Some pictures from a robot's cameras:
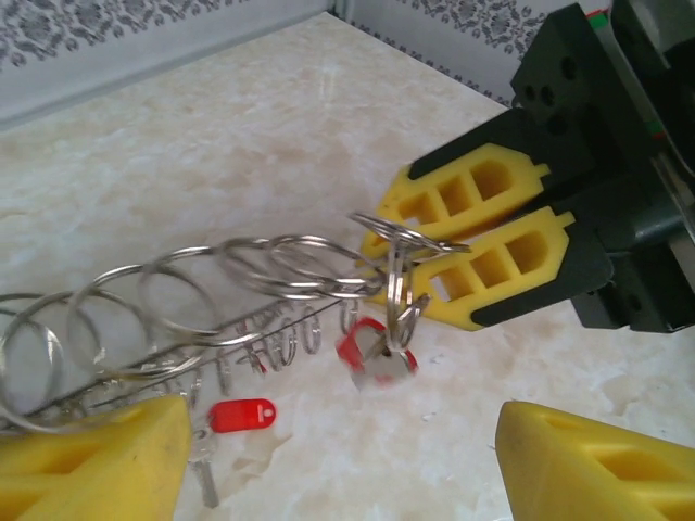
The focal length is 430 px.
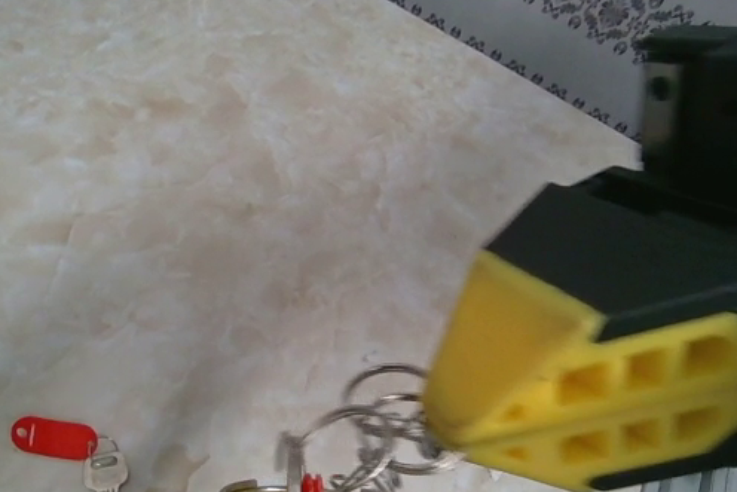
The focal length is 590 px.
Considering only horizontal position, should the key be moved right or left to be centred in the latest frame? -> right
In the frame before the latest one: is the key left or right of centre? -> left
